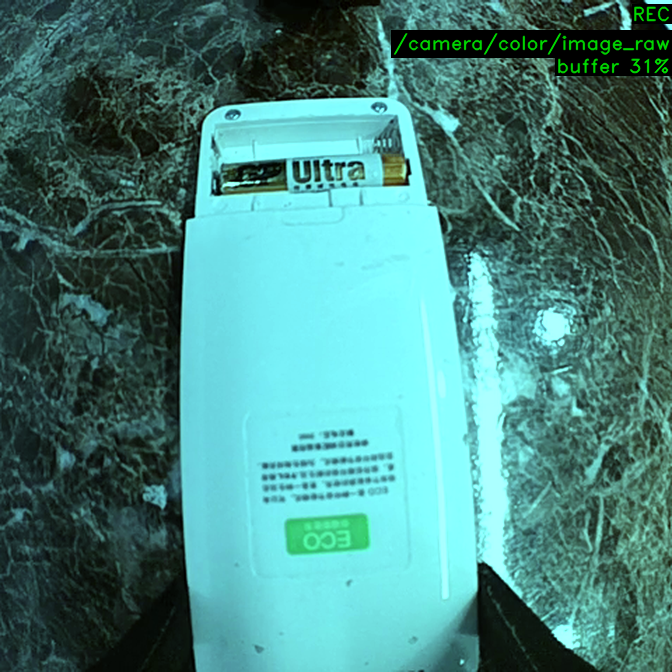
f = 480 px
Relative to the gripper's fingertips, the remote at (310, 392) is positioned 0.5cm left, 4.2cm up and 1.3cm forward.
